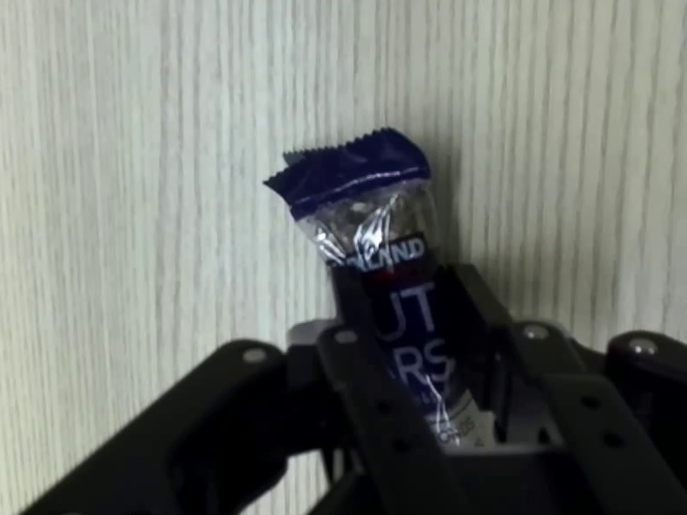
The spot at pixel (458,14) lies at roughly 0.178 m from the camera.
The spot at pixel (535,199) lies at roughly 0.180 m from the camera.
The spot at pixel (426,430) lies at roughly 0.095 m from the camera.
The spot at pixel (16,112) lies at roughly 0.211 m from the camera.
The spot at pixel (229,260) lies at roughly 0.201 m from the camera.
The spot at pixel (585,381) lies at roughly 0.107 m from the camera.
